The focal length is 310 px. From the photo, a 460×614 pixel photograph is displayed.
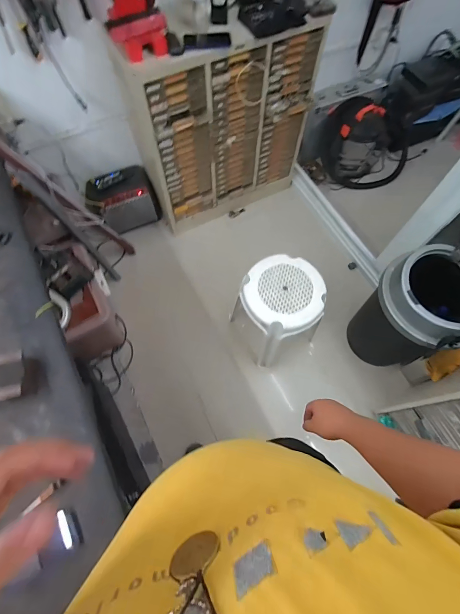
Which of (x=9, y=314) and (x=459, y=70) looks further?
(x=459, y=70)

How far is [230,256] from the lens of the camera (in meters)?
1.963

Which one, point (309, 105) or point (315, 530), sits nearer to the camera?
point (315, 530)

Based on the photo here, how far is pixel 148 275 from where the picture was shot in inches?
72.03

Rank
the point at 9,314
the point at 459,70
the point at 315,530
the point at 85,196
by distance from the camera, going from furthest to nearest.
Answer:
1. the point at 459,70
2. the point at 85,196
3. the point at 9,314
4. the point at 315,530

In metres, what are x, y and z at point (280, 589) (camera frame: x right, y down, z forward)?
(0.032, 0.178, 0.193)

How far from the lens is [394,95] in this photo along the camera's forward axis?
6.667 ft

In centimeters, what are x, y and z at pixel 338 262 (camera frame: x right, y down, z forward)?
(63.5, -26.1, 179.1)

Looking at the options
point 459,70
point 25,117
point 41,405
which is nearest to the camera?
point 41,405

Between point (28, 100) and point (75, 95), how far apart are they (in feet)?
0.585

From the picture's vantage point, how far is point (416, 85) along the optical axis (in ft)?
6.213

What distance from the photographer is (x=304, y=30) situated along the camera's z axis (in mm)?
1176

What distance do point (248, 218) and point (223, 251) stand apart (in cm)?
25.8

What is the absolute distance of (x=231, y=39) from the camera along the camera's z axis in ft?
3.557

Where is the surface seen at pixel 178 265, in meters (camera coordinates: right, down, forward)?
(-0.312, -0.251, 1.872)

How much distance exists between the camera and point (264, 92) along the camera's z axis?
4.228 feet

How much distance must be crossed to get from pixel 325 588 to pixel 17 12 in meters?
1.584

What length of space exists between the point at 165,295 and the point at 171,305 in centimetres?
7.1

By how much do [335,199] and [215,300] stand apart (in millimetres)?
1042

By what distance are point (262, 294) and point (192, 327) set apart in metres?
0.814

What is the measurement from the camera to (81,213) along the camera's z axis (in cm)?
136.6

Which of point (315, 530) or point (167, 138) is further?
point (167, 138)

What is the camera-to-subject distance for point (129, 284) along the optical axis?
1.796 m
